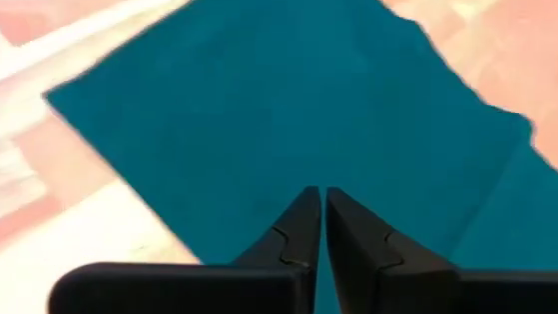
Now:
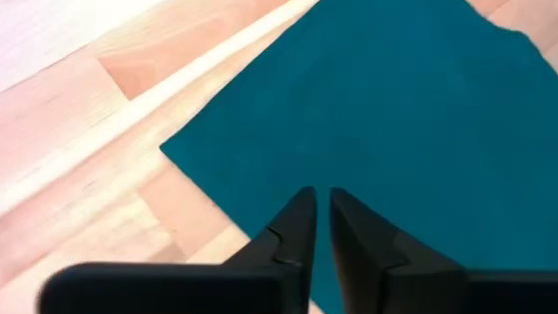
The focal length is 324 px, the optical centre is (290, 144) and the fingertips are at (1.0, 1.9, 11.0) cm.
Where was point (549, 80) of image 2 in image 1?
[440, 69]
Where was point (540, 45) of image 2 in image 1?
[434, 37]
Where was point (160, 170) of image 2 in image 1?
[42, 120]
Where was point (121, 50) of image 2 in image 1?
out of view
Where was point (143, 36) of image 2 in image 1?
out of view
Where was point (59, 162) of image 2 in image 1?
out of view
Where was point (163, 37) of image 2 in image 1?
out of view
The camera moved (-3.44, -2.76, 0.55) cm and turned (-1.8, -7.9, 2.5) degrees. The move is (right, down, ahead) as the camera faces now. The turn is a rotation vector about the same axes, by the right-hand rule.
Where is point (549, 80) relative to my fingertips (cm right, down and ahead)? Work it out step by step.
Match in image 1: (440, 69)
Lens distortion: small
Without the rotation = (440, 69) rotated by (1.8, 7.9, -2.5) degrees = (496, 44)
Shift in x = 496 - 549 = -53 px
Pixels from centre = 496 - 290 = 206 px
Depth = (focal length * move right - pixels from centre * move ahead) / shift = (324 * (-3.44) - 206 * 0.55) / (-53) = (-1114.56 - 113.3) / (-53) = -1227.86 / (-53) = 23.2 cm
Right of the camera ≈ 18.9 cm
Down from the camera ≈ -4.6 cm
From the fingertips = (right, down, depth) - fingertips = (18.9, -4.6, 23.2) - (1.0, 1.9, 11.0) = (17.9, -6.5, 12.2) cm
Between the fingers? no
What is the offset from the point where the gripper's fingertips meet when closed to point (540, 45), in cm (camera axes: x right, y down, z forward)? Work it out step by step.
Match in image 1: (434, 37)
Lens distortion: small
Without the rotation = (434, 37) rotated by (1.8, 7.9, -2.5) degrees = (488, 9)
Shift in x = 488 - 540 = -52 px
Pixels from centre = 488 - 290 = 198 px
Depth = (focal length * move right - pixels from centre * move ahead) / shift = (324 * (-3.44) - 198 * 0.55) / (-52) = (-1114.56 - 108.9) / (-52) = -1223.46 / (-52) = 23.5 cm
Right of the camera ≈ 18.4 cm
Down from the camera ≈ -7.3 cm
From the fingertips = (right, down, depth) - fingertips = (18.4, -7.3, 23.5) - (1.0, 1.9, 11.0) = (17.4, -9.2, 12.5) cm
Between the fingers? no
